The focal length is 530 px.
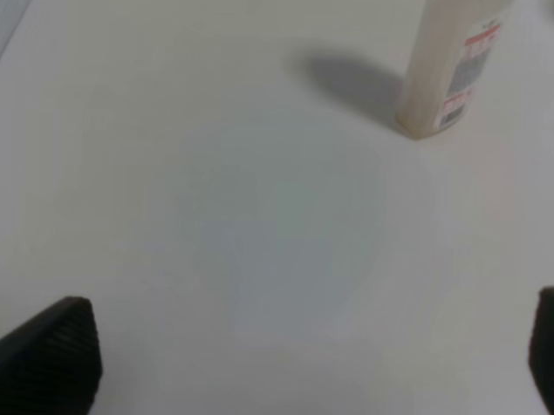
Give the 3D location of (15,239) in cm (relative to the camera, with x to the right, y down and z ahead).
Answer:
(-18.7, 2.3, 38.4)

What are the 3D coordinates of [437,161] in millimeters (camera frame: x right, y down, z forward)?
(137, -39, 451)

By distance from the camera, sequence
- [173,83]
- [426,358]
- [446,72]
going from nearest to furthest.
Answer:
[426,358], [446,72], [173,83]

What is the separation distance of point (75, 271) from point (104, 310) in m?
0.039

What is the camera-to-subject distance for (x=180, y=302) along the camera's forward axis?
1.175 ft

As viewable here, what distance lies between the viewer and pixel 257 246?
38.9 cm

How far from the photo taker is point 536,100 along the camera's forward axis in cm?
50.6

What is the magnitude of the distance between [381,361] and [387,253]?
8.4 cm

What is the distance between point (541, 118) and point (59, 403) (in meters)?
0.495

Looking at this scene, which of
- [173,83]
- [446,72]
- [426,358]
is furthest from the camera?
[173,83]

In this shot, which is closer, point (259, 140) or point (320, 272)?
point (320, 272)

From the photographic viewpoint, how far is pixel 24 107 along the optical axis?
18.40 inches

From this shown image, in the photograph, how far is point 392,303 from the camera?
36.5 cm

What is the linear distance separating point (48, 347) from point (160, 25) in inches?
19.83

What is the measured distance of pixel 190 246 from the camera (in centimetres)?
38.7

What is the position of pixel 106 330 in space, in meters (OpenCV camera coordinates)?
(-0.110, 0.079, 0.344)

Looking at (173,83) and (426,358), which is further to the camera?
(173,83)

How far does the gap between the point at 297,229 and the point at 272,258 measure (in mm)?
32

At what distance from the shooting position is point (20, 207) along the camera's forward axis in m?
0.401

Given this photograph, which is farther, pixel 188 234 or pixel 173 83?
pixel 173 83

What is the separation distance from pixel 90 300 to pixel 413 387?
217mm

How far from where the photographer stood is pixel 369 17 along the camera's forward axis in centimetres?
57.7

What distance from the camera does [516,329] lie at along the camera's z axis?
35.8cm
